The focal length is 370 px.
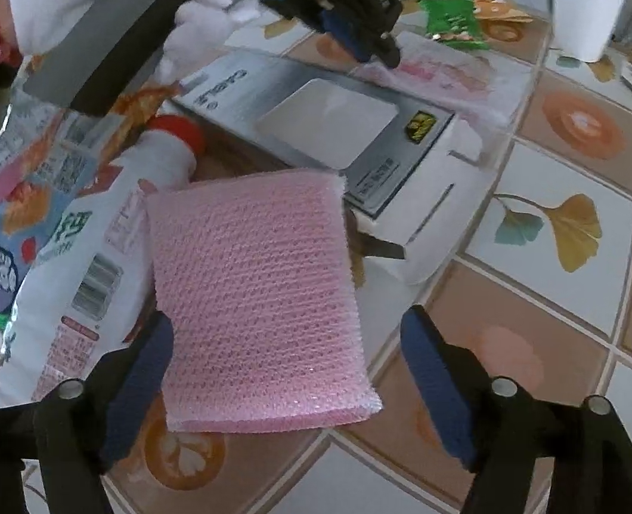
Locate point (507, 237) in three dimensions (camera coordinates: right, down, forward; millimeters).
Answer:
(96, -8, 167)

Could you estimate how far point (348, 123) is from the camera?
0.18 meters

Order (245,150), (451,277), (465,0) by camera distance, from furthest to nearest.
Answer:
(465,0) → (245,150) → (451,277)

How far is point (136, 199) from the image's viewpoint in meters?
0.15

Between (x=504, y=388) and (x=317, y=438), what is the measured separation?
8.7cm

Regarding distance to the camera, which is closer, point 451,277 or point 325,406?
point 325,406

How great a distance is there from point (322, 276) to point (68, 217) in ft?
0.39

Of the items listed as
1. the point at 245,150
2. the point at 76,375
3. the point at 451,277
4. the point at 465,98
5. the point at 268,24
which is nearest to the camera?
the point at 76,375

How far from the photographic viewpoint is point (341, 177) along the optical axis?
156 millimetres

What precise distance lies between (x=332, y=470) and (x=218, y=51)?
350 mm

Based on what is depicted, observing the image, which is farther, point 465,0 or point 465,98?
point 465,0

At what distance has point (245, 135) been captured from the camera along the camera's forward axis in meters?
0.19

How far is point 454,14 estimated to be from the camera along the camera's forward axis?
23.7cm

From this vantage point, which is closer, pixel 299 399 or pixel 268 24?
pixel 299 399

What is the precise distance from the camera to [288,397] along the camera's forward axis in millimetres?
131

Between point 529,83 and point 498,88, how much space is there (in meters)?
0.03

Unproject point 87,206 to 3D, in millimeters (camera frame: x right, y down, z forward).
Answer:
(-104, -21, 143)

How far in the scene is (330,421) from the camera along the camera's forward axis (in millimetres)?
133

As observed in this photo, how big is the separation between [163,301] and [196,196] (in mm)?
46

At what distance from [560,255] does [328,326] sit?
12.3 cm

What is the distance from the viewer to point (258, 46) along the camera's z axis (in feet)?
0.97

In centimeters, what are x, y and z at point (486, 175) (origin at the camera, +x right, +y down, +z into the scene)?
(9.7, -4.3, 18.7)

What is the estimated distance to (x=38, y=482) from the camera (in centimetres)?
13.3
